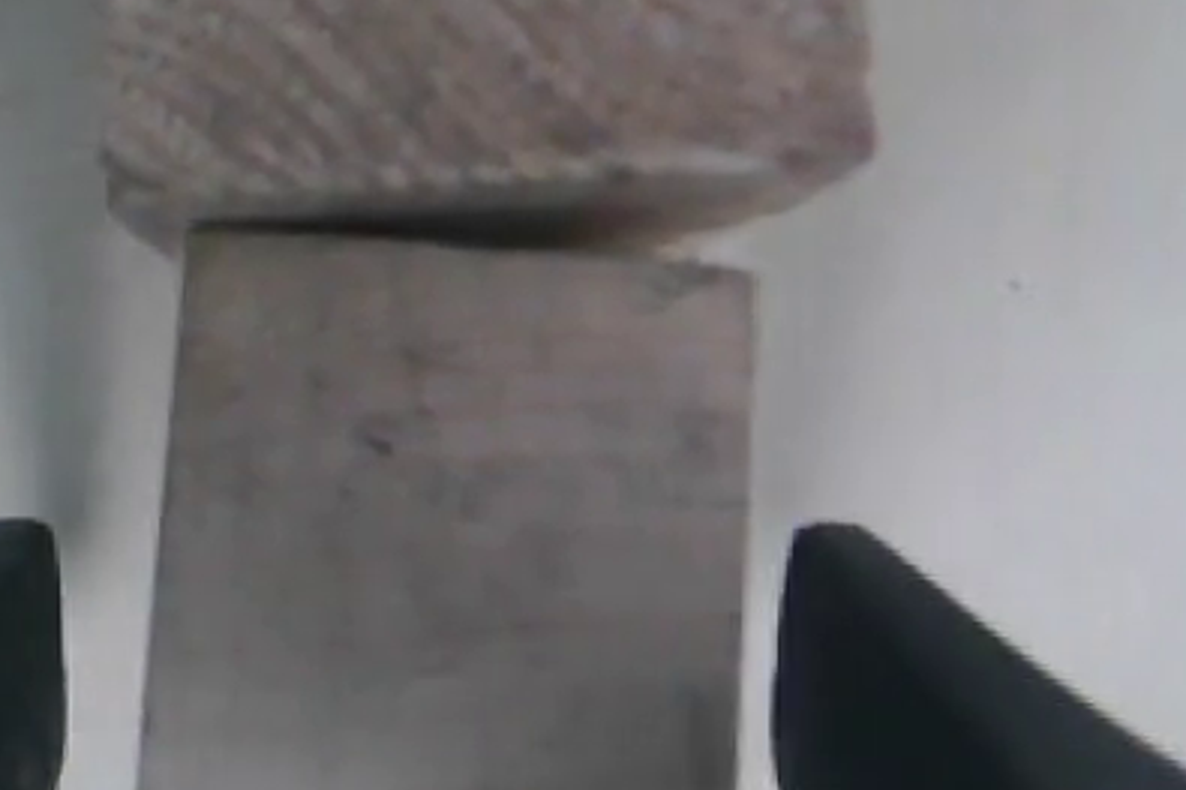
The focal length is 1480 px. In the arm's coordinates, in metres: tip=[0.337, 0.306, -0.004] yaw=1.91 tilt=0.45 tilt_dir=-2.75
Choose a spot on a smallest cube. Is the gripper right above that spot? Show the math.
Smallest cube: pixel (445, 536)
Going straight down, the gripper lands at: (410, 619)
Offset right in the picture ≈ 0.002 m
Offset up in the picture ≈ 0.010 m
Picture right, in the arm's axes = (cos(yaw), sin(yaw)) = (cos(1.91), sin(1.91)) = (-0.333, 0.943)
Picture up, in the arm's axes = (-sin(yaw), cos(yaw)) = (-0.943, -0.333)
Move = offset right × picture right + offset up × picture up = 0.002 × (-0.333, 0.943) + 0.010 × (-0.943, -0.333) = (-0.010, -0.001) m
Target = tip + move = (0.337, 0.306) + (-0.010, -0.001) = (0.327, 0.305) m
Distance to move = √((-0.010)² + (-0.001)²) = 0.010 m
Lined up (within 0.02 m)? 0.010 < 0.02, so yes
